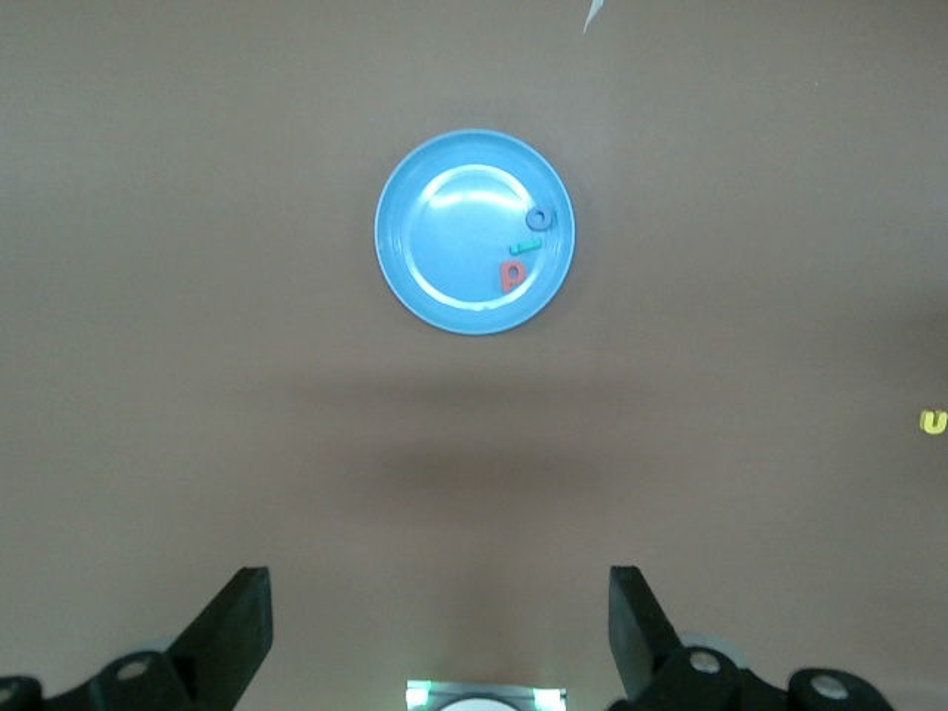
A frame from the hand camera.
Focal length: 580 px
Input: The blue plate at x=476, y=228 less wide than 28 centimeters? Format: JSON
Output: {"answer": true}
